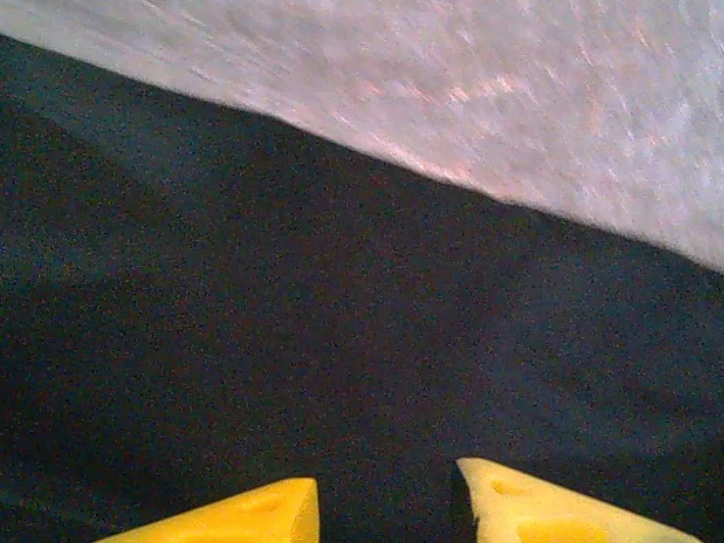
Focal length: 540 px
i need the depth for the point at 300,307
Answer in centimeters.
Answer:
It's 15.2 centimeters away.
